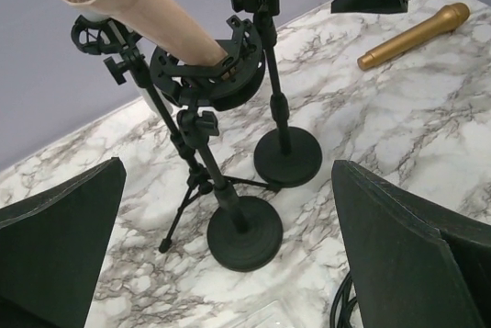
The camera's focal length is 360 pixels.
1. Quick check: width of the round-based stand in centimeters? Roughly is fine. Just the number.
11
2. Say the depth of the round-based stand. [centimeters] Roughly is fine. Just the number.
50
